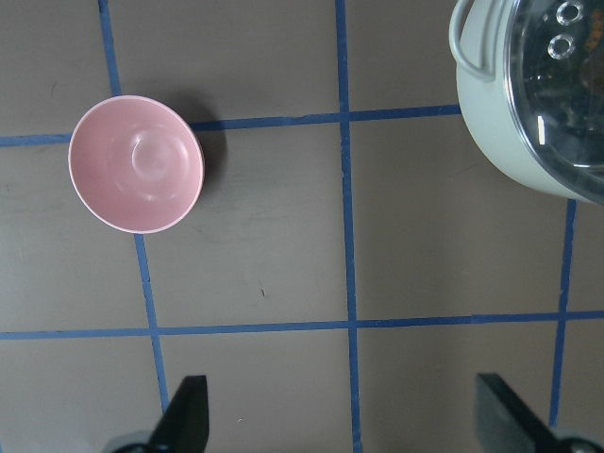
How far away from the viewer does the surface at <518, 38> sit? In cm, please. Looks like 31.4 cm.
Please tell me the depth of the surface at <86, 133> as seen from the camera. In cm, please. The camera is 43.0 cm from the surface at <86, 133>.
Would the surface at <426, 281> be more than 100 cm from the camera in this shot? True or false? false
